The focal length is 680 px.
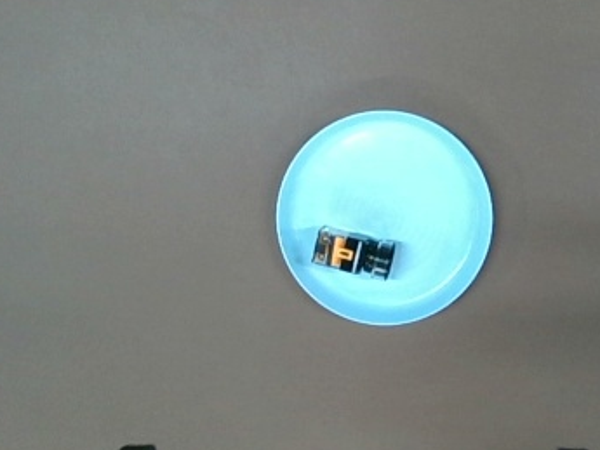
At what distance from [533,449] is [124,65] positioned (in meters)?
0.505

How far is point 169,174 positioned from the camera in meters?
0.624

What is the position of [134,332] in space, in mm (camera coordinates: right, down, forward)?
(-151, 100, 650)

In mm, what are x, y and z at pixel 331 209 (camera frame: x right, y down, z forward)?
(29, -14, 598)

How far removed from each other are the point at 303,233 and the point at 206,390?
17.7cm

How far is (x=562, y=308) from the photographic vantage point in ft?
1.882

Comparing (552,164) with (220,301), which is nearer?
(552,164)

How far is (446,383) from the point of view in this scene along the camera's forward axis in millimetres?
602

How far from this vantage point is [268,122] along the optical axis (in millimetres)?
602

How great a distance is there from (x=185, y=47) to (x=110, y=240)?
0.187 meters

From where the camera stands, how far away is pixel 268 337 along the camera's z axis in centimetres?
62.7

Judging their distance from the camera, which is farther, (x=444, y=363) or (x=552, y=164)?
(x=444, y=363)

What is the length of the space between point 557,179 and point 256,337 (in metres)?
0.305

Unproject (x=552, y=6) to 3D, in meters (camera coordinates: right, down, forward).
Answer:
(0.211, -0.185, 0.544)

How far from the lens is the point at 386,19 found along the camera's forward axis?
1.874 ft

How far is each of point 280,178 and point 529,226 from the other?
0.733 ft

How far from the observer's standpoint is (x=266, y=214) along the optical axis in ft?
2.010

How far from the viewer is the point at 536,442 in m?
0.593

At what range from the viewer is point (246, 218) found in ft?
2.023

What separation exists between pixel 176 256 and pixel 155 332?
0.248 feet

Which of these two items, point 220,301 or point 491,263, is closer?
point 491,263
